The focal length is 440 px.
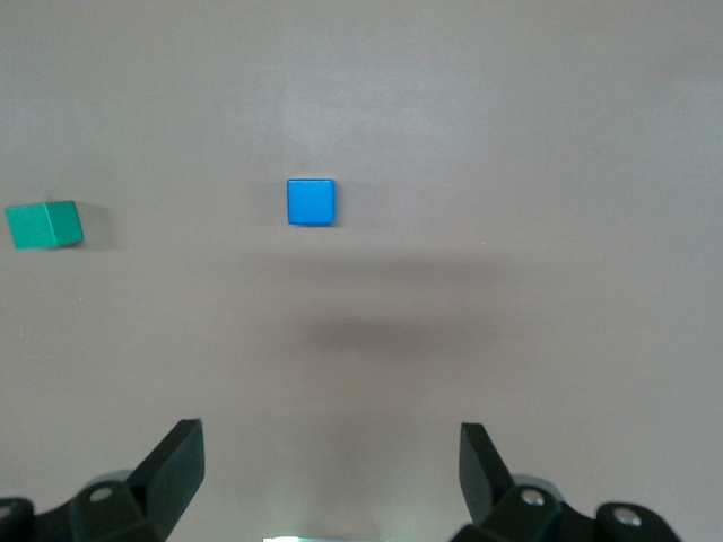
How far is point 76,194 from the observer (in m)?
0.528

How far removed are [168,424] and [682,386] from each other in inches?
27.24

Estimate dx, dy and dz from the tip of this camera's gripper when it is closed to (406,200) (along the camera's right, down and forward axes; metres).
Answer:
(0.061, -0.147, 0.363)

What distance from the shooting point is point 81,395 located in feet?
1.919

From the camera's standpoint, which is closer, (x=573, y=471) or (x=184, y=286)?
(x=184, y=286)

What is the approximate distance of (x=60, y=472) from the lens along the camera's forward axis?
0.611 m

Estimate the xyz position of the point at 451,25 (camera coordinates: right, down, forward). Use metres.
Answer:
(0.097, -0.276, 0.484)

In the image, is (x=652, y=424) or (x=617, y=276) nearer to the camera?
(x=617, y=276)

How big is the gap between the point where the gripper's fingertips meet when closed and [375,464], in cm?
48.6

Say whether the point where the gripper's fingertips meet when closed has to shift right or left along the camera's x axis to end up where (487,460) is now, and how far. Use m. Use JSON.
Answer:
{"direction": "right", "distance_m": 0.045}

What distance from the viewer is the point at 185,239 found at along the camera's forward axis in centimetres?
53.9

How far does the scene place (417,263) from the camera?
0.543 metres

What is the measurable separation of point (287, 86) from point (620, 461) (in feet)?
2.156

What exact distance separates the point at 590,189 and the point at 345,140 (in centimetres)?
29.9

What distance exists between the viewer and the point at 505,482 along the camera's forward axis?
114 millimetres

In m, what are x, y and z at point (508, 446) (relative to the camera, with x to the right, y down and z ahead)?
(0.198, 0.238, 0.596)

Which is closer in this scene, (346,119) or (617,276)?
(346,119)

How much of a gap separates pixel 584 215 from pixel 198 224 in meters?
0.471

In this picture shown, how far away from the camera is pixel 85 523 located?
97mm

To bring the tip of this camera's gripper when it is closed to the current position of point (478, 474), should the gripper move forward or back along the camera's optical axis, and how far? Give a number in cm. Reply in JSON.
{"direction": "back", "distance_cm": 4.1}

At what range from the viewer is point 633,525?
0.092 m

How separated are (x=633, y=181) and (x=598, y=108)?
0.317ft

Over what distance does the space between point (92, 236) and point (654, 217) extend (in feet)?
2.273

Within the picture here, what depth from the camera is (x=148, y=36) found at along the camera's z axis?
49.0 cm

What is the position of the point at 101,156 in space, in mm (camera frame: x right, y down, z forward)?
(-315, -139, 518)
